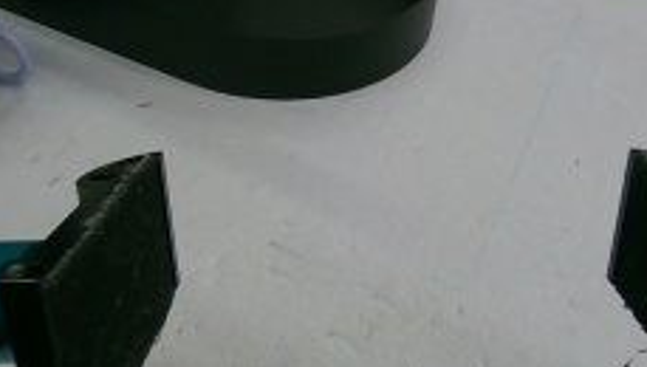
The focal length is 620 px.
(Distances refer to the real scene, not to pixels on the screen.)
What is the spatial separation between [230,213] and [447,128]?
0.098 meters

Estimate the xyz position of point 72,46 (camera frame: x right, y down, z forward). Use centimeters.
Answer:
(-11.2, -6.1, 28.1)

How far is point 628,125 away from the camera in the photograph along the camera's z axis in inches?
10.33

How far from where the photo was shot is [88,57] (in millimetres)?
276

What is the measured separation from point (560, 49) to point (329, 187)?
15.0 centimetres

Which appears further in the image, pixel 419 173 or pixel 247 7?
pixel 247 7

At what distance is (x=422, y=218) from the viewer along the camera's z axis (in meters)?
0.219

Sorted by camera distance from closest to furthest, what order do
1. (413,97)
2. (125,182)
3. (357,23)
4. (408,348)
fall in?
1. (125,182)
2. (408,348)
3. (413,97)
4. (357,23)

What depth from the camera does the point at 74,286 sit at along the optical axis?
77 millimetres

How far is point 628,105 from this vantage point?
272 millimetres

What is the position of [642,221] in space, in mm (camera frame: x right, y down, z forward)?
(53, 6, 100)

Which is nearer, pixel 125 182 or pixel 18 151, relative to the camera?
pixel 125 182

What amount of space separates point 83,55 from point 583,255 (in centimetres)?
22.3

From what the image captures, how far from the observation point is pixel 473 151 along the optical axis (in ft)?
0.807

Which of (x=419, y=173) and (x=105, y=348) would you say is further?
(x=419, y=173)

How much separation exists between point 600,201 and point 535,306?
0.196 ft

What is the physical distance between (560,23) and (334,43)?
5.46 inches

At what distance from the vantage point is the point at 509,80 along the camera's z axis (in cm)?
28.1

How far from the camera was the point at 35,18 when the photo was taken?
0.289 m

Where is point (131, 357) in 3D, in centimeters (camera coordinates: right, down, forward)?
(-2.8, 2.6, 9.1)

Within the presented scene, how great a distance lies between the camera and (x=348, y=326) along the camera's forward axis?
18.7cm

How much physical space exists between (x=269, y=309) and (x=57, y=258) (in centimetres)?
12.0

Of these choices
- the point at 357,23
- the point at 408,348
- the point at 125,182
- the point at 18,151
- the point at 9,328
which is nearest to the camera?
the point at 9,328
